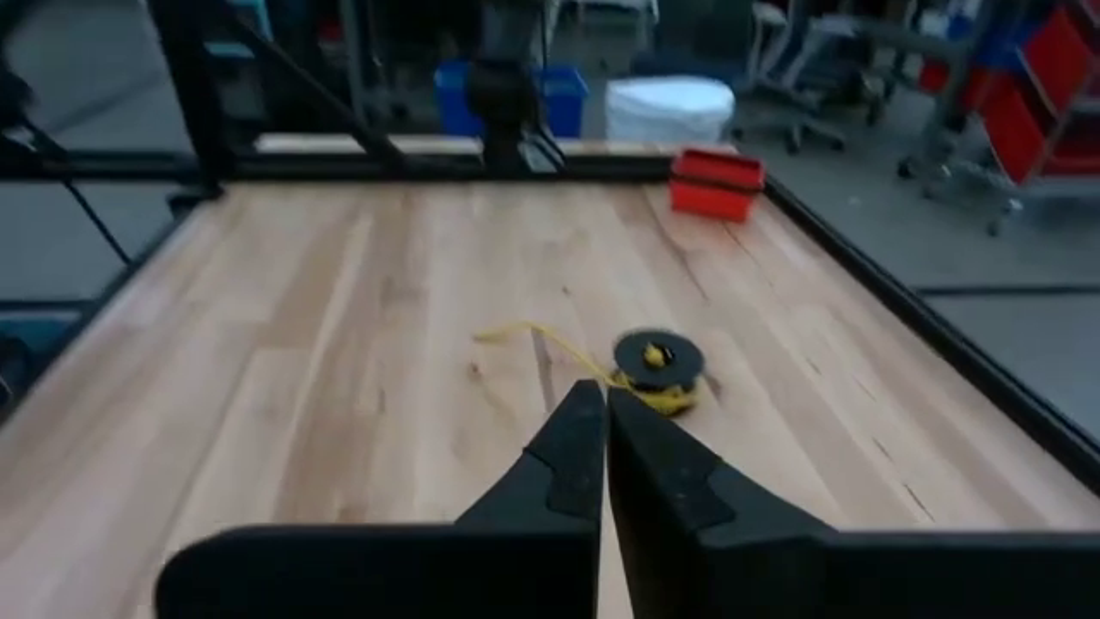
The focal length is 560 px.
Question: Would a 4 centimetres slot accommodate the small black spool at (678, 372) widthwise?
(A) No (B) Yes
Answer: A

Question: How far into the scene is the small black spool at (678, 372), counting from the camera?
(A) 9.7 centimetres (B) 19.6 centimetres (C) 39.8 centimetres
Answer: C

